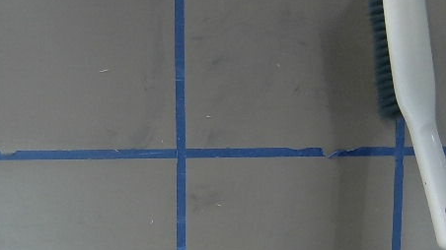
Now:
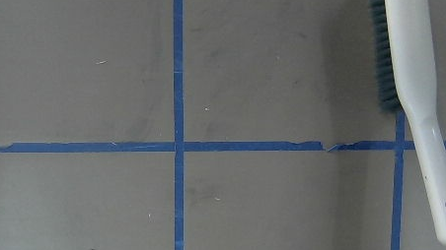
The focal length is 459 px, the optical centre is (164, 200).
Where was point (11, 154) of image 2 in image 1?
[15, 161]
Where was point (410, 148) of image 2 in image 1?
[410, 154]
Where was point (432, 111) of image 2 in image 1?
[431, 118]
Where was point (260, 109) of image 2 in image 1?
[261, 116]
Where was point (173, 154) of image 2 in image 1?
[175, 160]
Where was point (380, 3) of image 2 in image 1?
[379, 11]
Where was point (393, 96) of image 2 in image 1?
[392, 103]
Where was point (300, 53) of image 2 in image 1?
[300, 61]
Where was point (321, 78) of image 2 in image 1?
[321, 85]
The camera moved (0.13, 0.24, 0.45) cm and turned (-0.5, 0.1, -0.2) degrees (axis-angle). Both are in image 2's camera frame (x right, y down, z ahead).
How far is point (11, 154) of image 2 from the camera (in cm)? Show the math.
Match in image 1: (15, 161)
Lens distortion: small
Corrected for the turn = (15, 161) rotated by (0.5, -0.1, 0.2) degrees = (14, 156)
Disparity in x = 14 − 11 = 3 px, too small to triangulate
Depth ≈ 47.5 cm
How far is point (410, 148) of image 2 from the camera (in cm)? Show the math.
Match in image 1: (410, 154)
Lens distortion: small
Corrected for the turn = (410, 154) rotated by (0.5, -0.1, 0.2) degrees = (409, 151)
Disparity in y = 151 − 148 = 3 px, too small to triangulate
Depth ≈ 49.1 cm
